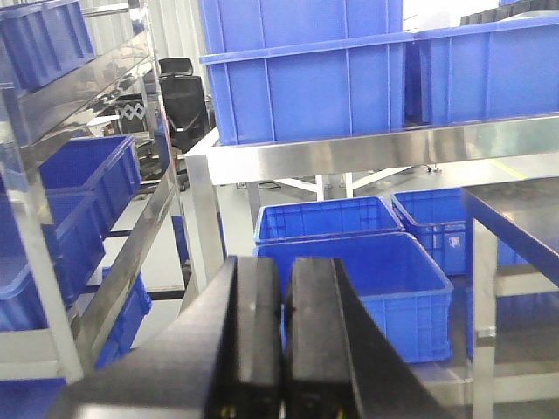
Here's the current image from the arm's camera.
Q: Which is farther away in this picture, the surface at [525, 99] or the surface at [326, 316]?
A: the surface at [525, 99]
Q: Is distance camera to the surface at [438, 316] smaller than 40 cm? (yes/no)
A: no
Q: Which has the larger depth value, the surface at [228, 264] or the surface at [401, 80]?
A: the surface at [401, 80]
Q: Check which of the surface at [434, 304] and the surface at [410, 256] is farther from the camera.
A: the surface at [410, 256]
